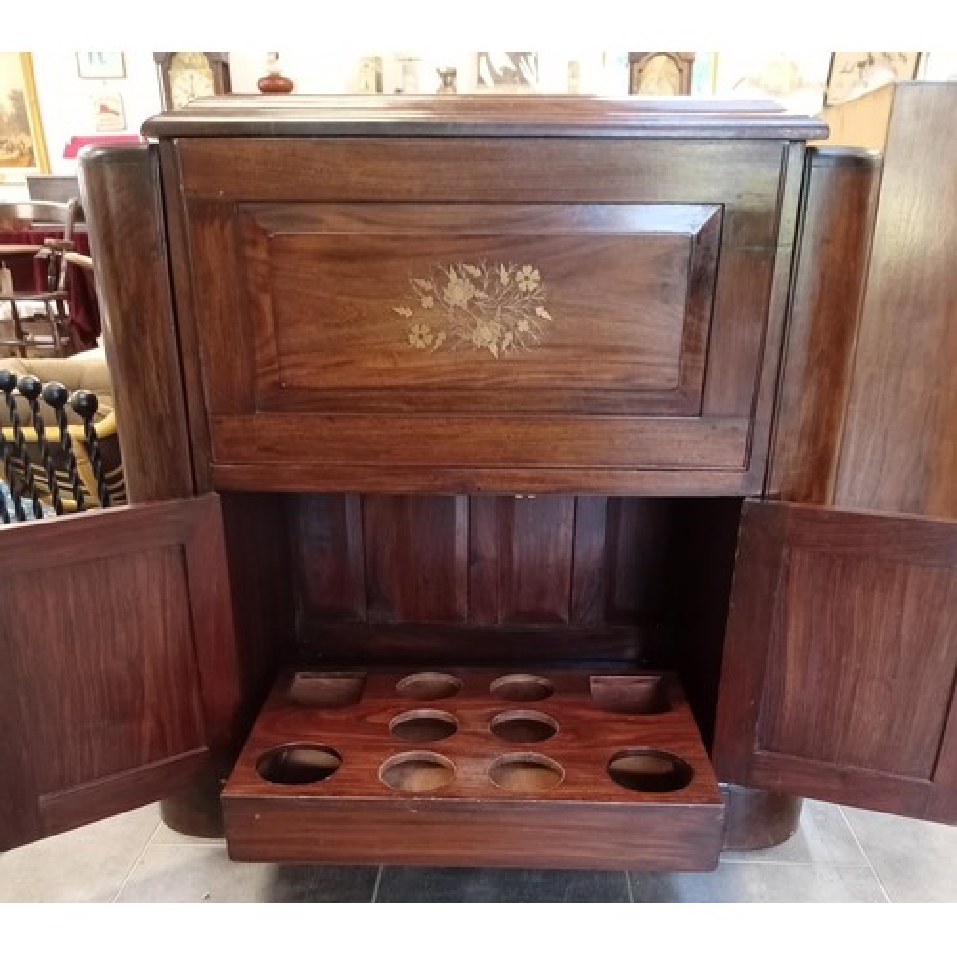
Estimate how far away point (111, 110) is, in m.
4.707
